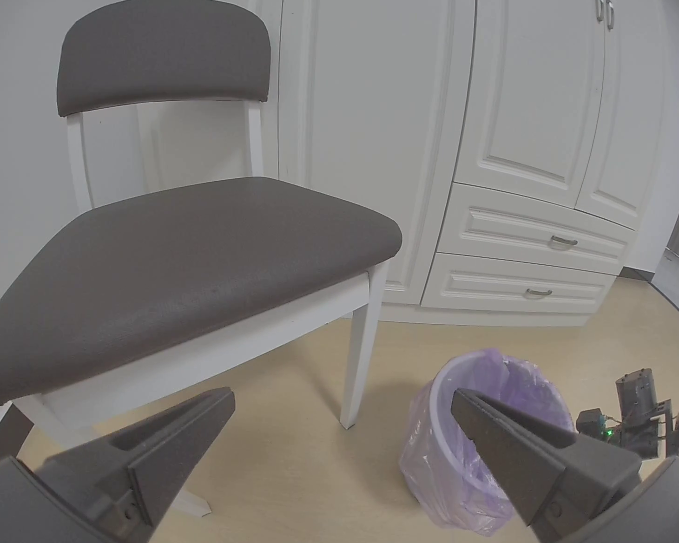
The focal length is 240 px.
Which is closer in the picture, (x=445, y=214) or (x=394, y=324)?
(x=445, y=214)

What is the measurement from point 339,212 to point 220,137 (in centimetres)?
42.4

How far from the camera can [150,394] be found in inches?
5.47

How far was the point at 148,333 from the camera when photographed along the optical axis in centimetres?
10.6

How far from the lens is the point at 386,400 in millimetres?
517

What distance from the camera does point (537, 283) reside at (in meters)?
0.622

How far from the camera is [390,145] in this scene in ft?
1.564

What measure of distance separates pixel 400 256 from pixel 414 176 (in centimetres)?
20.7

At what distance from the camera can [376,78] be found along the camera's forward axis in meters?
0.405

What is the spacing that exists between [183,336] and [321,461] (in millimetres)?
430

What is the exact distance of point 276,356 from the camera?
612mm

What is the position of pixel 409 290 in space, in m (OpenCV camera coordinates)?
(0.198, 0.054, 0.669)

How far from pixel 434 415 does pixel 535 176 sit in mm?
594

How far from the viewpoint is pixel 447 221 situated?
55.3 centimetres

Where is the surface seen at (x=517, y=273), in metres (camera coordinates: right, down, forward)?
(0.523, 0.006, 0.610)

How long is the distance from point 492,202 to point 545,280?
0.355 meters

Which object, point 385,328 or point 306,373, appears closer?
point 306,373

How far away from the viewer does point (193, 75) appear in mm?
303

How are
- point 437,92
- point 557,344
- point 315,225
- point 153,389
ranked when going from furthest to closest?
point 557,344 → point 437,92 → point 315,225 → point 153,389

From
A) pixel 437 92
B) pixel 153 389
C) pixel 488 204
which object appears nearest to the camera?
pixel 153 389

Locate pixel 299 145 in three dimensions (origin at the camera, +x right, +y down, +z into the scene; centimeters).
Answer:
(-8.8, -27.6, 49.0)

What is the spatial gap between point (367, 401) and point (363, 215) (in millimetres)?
449

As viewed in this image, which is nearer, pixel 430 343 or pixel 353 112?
pixel 353 112
